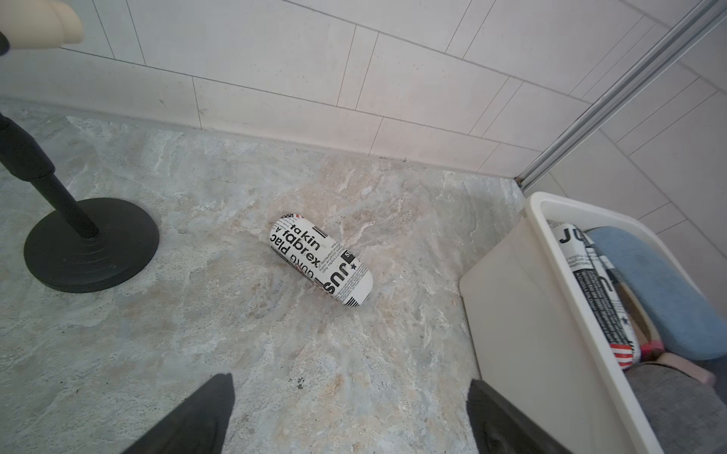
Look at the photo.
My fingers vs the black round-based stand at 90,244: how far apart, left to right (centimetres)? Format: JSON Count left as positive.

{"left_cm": 28.8}

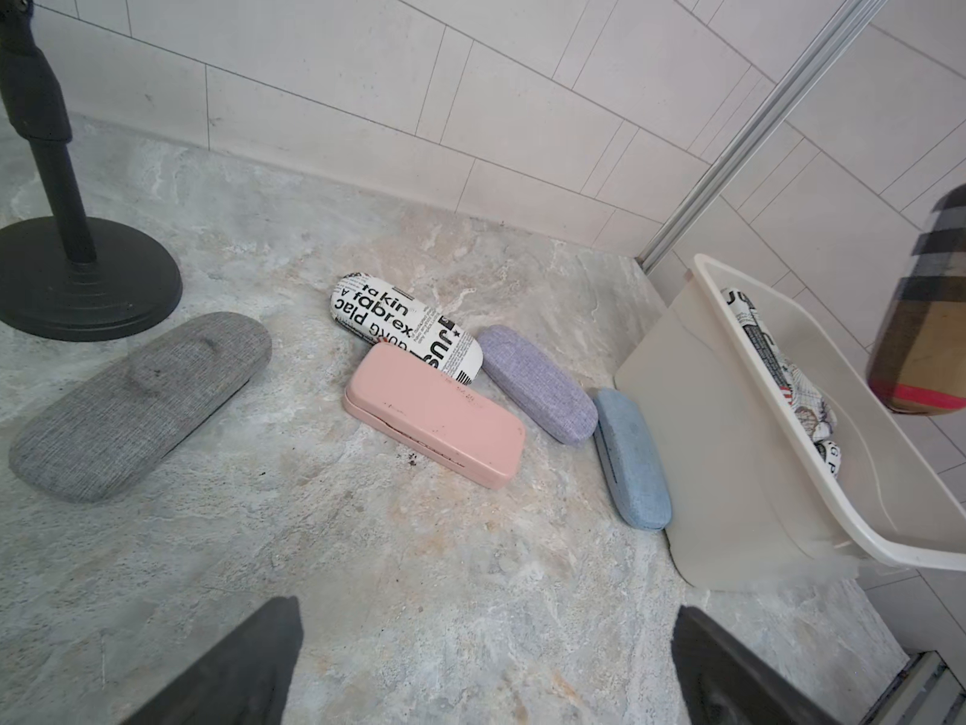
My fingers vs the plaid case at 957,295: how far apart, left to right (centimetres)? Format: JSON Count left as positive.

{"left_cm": -31.4}

